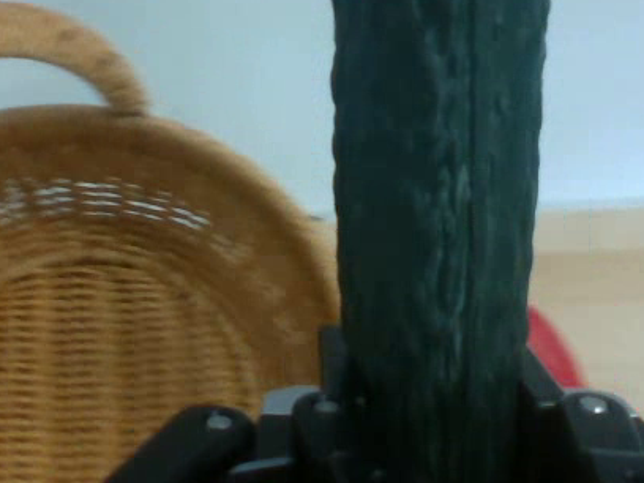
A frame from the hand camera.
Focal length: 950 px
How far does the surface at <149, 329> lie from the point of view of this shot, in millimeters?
413 millimeters

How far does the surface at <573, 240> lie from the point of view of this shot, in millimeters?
445 millimeters

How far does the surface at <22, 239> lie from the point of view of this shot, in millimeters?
418 millimeters

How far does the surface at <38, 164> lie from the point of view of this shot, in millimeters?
407 millimeters

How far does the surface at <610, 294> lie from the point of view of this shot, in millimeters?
432 millimeters

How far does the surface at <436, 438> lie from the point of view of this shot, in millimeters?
146 millimeters

